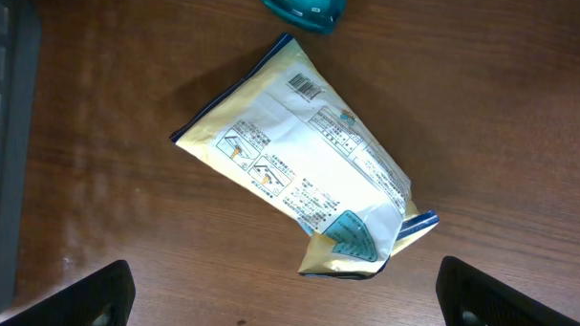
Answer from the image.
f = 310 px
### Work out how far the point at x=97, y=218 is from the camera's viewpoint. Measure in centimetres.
30.0 cm

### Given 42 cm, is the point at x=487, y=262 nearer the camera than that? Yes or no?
yes

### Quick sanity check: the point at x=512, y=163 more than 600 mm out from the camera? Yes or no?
no

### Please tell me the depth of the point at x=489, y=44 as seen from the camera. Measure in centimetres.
27.7 cm

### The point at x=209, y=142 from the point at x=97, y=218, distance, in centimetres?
15.5 cm

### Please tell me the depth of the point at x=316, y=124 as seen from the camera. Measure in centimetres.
24.2 cm

